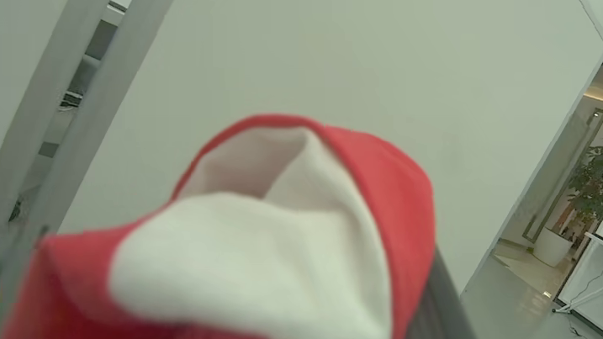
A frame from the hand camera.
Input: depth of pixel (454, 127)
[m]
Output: 0.802 m.
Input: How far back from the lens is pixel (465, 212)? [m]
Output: 0.946 m.
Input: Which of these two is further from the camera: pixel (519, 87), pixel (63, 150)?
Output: Pixel (519, 87).
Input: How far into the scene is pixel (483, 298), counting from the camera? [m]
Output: 2.664 m.
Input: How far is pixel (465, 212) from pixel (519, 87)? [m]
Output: 0.314 m.
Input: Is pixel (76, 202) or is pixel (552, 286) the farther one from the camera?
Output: Pixel (552, 286).
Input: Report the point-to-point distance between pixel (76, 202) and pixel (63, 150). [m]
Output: 0.070 m.
